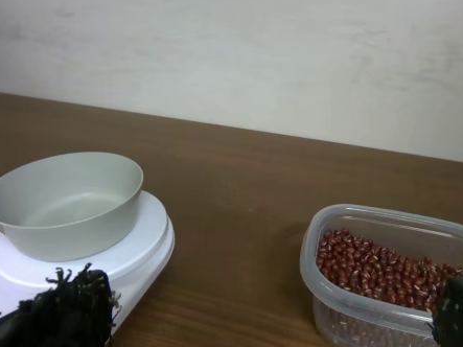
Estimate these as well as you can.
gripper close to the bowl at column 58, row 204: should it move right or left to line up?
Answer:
left
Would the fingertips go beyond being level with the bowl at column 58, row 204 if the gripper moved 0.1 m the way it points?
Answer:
no
